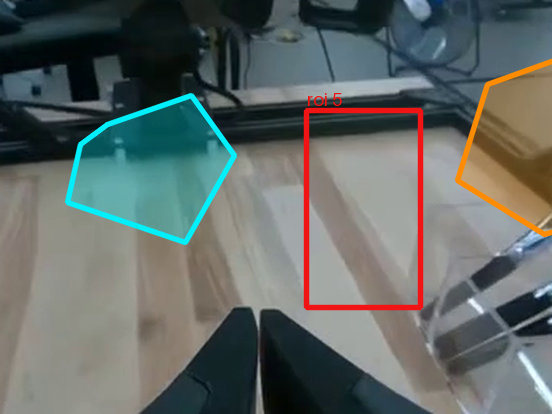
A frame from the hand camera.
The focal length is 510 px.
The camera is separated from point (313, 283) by 416 millimetres.
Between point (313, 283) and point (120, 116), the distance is 320 millimetres.
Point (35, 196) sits 505 millimetres from the camera.
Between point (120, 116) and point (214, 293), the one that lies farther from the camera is point (120, 116).
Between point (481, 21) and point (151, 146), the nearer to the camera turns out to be point (151, 146).
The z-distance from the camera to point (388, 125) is 661 millimetres.
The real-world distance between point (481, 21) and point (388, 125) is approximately 3828 millimetres.
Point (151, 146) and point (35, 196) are 141 millimetres apart.
